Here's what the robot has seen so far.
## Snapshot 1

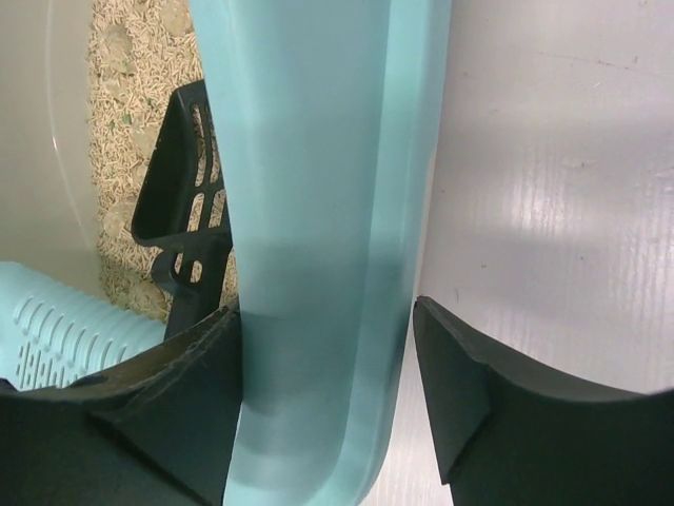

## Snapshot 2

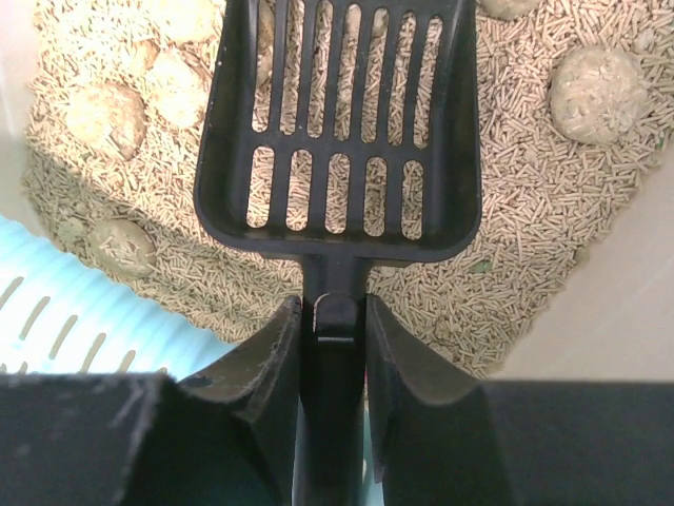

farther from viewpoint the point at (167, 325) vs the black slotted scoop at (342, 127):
The black slotted scoop at (342, 127)
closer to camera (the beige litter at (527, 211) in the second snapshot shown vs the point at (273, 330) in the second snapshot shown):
The point at (273, 330) in the second snapshot shown
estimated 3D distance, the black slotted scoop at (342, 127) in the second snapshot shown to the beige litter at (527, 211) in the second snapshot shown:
9.0 cm
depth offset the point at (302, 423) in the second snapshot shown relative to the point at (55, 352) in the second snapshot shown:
-2.3 cm
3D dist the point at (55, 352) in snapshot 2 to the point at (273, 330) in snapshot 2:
9.6 cm
